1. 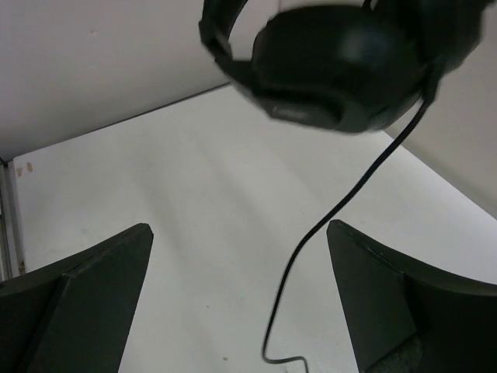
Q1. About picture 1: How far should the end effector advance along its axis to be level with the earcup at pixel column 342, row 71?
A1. ~5 cm

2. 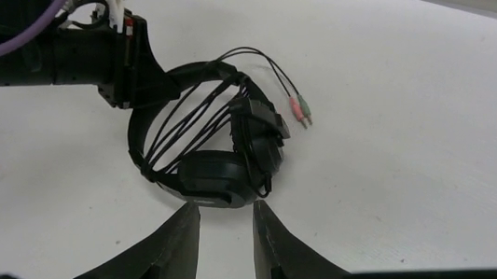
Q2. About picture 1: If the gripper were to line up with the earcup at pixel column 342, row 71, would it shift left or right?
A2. right

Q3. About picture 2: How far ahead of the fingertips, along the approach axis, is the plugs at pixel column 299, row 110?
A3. ~26 cm

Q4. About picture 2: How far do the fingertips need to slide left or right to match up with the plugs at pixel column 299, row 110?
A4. 8 cm to the right

